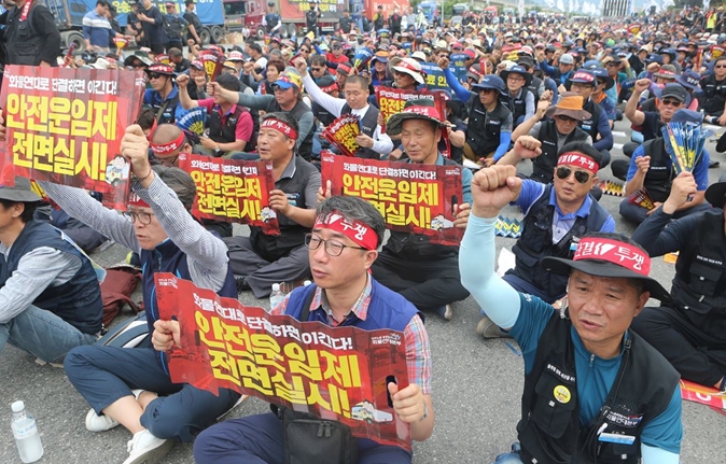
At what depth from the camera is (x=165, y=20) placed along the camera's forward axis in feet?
51.7

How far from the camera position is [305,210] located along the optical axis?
458cm

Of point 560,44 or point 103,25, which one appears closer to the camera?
point 103,25

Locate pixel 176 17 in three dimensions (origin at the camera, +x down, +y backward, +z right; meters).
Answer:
(-6.95, -17.19, -6.06)

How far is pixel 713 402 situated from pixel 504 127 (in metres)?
4.73

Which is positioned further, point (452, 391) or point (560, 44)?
point (560, 44)

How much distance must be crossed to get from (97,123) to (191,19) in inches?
742

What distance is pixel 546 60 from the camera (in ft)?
50.7

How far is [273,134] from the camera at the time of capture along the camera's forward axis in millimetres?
4670

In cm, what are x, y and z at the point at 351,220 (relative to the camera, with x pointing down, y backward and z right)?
(-5, -241, -5)

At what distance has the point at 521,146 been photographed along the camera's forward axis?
279 cm

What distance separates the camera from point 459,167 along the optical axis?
3.95 metres

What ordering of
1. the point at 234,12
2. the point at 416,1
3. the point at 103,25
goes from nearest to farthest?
the point at 103,25 < the point at 234,12 < the point at 416,1

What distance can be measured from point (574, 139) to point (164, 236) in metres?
4.82

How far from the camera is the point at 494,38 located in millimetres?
27874

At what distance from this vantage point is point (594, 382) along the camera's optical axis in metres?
2.20

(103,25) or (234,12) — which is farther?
(234,12)

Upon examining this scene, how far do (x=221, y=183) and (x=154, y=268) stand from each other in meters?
1.86

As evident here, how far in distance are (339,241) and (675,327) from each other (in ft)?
8.43

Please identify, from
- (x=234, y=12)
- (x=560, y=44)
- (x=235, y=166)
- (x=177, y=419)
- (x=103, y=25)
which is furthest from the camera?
(x=234, y=12)

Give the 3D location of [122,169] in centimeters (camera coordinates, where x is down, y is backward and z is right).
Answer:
(-30, -251, -114)

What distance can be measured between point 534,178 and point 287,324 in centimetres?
519

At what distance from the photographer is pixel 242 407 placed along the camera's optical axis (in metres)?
3.38
